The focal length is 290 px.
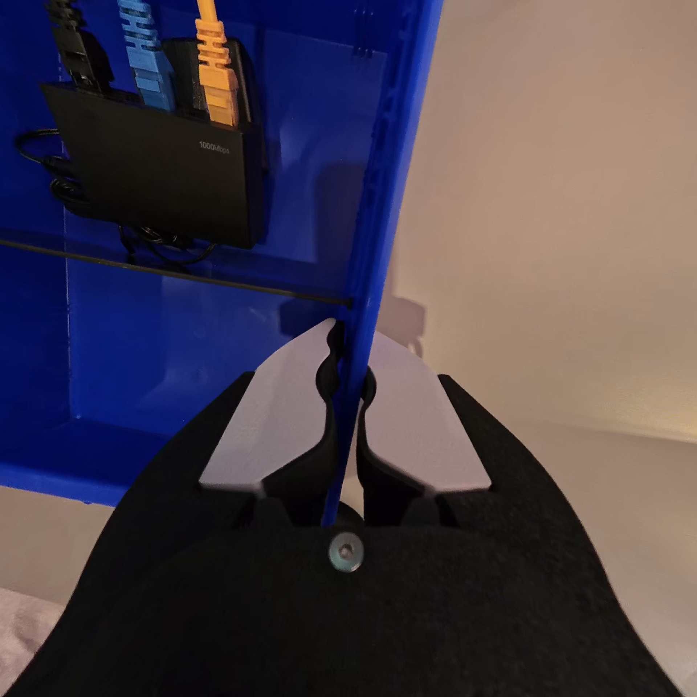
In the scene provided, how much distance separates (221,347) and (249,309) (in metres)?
0.033

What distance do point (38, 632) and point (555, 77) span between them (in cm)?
58.9

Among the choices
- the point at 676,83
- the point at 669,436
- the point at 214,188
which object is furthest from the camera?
the point at 669,436

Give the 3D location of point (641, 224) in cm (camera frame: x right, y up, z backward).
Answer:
(17.5, 7.4, -17.5)

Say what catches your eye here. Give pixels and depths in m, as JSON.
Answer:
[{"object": "switch", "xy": [158, 181], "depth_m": 0.136}]

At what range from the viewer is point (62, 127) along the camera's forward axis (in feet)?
0.412

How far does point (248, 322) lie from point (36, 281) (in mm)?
124

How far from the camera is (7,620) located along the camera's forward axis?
0.890 feet

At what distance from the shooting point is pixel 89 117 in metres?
0.122

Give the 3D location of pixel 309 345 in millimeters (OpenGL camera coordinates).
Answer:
(-14, 1, -107)

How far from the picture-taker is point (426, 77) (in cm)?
8.0

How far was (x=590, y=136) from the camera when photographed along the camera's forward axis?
166 mm

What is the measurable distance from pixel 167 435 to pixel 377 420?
0.198 meters

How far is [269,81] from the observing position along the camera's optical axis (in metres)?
0.161

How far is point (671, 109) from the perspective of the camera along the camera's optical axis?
0.162 metres

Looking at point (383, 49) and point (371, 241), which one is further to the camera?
point (383, 49)

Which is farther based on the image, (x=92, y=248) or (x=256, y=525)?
(x=92, y=248)

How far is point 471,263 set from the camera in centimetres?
18.4
